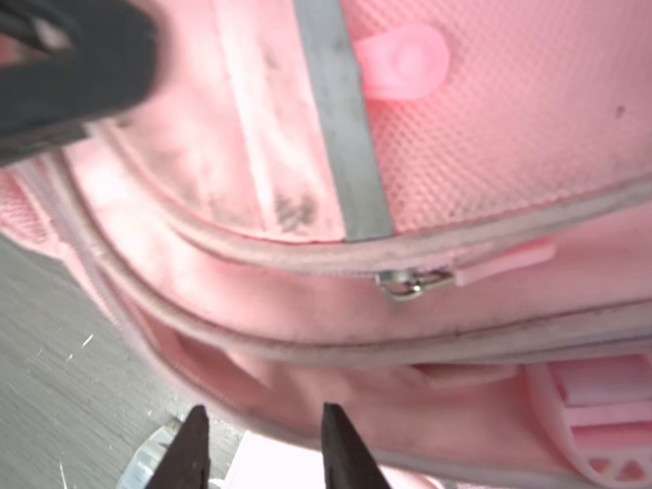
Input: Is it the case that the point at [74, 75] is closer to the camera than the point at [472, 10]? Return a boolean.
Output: true
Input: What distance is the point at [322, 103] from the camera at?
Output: 3 inches
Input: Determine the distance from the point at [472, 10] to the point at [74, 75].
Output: 3 inches
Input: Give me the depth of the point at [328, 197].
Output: 3 inches
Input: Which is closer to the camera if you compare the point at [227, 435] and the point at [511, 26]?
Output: the point at [511, 26]
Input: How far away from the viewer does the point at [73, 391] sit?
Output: 8 inches
